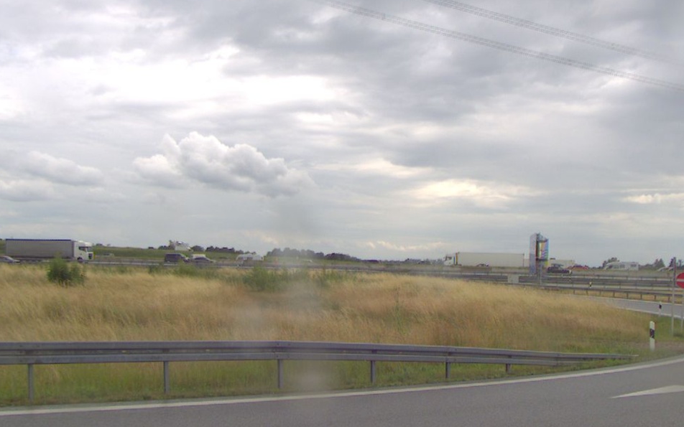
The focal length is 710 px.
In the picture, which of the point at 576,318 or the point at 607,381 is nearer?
the point at 607,381

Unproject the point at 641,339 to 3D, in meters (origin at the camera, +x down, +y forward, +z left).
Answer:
(4.13, 23.83, -10.18)

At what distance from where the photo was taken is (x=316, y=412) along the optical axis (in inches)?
341

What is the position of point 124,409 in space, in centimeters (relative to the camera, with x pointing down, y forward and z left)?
(241, 881, 278)

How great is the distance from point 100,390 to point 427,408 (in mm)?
4878

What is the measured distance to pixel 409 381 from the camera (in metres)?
12.7

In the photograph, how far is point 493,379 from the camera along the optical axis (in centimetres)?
1281

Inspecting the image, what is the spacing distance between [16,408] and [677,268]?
31412mm

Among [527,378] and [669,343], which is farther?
[669,343]

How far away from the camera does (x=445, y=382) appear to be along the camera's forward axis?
12.1 meters

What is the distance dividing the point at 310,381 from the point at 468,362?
6.38 meters

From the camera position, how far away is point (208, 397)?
987 centimetres

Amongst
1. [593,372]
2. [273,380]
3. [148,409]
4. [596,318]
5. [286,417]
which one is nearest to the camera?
[286,417]

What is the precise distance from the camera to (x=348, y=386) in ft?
37.2

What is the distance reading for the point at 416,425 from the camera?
799 cm

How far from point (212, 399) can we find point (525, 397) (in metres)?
4.57

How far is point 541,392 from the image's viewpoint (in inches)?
422

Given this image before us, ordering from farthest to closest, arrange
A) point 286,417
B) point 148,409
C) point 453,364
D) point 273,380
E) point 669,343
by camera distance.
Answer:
point 669,343 → point 453,364 → point 273,380 → point 148,409 → point 286,417

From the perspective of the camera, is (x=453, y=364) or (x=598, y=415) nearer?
(x=598, y=415)

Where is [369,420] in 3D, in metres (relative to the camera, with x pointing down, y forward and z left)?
(2.34, 8.11, -0.33)

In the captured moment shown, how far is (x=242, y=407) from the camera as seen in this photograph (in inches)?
344

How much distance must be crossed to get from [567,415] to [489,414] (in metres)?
0.94

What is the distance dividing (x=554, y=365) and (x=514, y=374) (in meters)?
2.54
